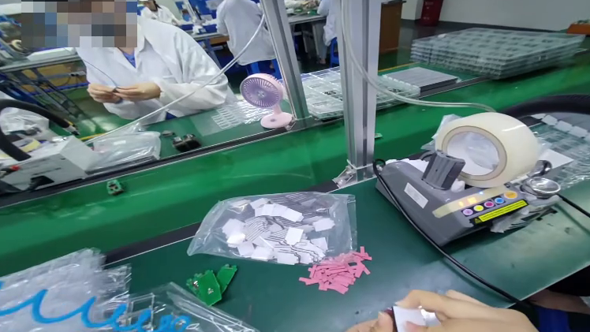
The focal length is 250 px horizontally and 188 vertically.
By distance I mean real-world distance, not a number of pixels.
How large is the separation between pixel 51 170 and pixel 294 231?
2.343ft

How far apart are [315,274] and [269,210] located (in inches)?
6.76

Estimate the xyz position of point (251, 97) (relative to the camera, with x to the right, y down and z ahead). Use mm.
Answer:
(-117, -254, 761)

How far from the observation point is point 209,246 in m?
0.447

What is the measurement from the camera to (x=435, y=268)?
0.353m

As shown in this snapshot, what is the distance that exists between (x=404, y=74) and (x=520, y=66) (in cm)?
40.7

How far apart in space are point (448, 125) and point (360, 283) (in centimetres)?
33.0

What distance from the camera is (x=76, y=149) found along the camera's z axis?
75.0 cm

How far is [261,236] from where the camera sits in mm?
432

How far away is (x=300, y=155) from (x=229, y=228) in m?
0.496

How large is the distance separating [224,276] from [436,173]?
38.8 cm

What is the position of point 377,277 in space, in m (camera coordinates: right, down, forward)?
(0.127, 0.231, 0.353)

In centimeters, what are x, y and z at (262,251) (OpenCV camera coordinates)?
(-5.4, 19.8, 42.7)

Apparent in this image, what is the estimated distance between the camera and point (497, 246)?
36.1 cm

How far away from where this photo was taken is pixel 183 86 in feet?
3.303

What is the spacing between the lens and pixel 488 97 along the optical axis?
931 mm

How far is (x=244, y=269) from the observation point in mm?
409

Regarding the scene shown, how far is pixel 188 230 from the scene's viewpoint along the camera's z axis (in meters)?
0.529
